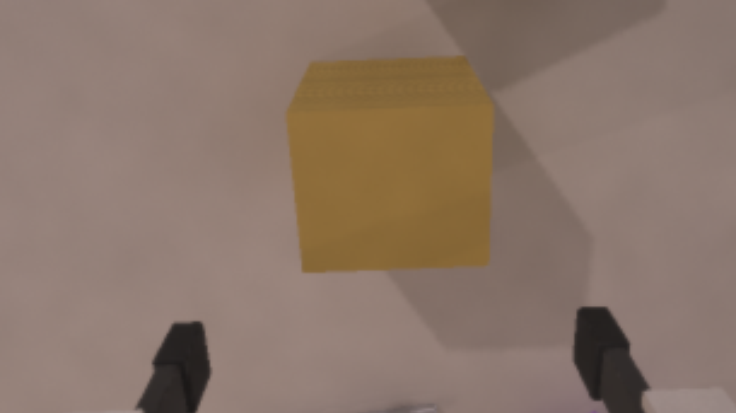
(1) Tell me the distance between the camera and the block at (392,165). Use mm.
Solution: 156 mm
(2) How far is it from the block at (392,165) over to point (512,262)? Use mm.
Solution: 93 mm
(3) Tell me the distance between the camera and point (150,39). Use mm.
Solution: 202 mm
